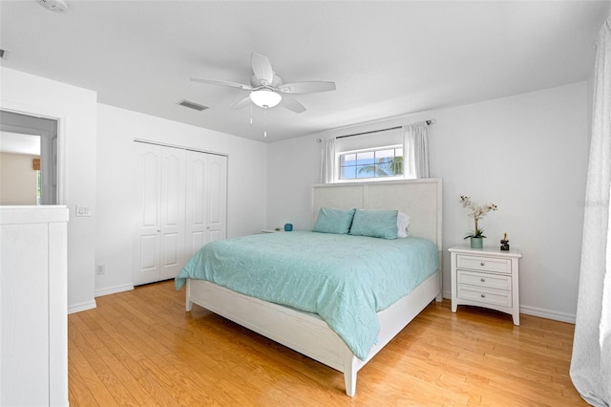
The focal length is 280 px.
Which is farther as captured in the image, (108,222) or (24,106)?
(108,222)

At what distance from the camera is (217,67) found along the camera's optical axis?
8.37 ft

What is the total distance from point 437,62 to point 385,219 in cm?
178

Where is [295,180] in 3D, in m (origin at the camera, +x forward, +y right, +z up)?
(5.32, -0.19, 0.44)

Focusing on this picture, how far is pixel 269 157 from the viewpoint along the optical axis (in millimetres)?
5789

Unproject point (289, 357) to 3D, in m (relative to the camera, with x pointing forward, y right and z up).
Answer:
(2.19, -0.12, -1.20)

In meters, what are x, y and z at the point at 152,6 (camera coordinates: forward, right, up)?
(1.81, -0.98, 1.27)

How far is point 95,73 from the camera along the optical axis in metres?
2.72

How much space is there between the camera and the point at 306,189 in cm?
514

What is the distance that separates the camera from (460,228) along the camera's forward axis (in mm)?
3512

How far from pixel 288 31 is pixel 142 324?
2925 millimetres

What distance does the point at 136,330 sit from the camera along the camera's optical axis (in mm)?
2627

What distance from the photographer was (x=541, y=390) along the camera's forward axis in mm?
1805

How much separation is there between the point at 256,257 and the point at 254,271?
126 millimetres

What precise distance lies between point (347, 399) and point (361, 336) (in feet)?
1.26

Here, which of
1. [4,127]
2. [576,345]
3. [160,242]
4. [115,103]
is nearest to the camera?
[576,345]

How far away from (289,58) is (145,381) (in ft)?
8.66

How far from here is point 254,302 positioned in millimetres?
2369

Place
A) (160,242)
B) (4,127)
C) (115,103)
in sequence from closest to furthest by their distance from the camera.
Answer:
(4,127), (115,103), (160,242)

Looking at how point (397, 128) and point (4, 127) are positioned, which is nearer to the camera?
point (4, 127)

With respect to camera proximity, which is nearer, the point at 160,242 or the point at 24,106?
the point at 24,106

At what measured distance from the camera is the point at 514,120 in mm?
3207

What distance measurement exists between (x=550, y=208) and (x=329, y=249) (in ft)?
8.05
